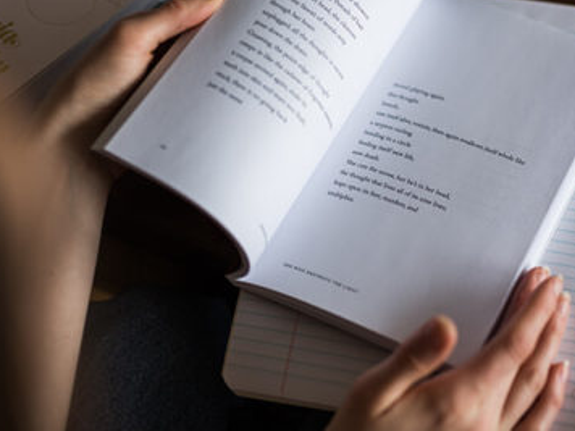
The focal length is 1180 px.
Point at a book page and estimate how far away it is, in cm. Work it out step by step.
Position in the image: (448, 171)
Endpoints: (325, 310), (567, 36)
Span in the image = √((567 − 325)² + (310 − 36)²) = 366 px
Physical span ≈ 17.5 cm
Distance from the camera = focal length × physical span ÷ span in the image = 1180 × 17.5 ÷ 366 = 56.4 cm
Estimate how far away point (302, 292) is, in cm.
54.0
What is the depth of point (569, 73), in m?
0.585
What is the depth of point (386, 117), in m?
0.579
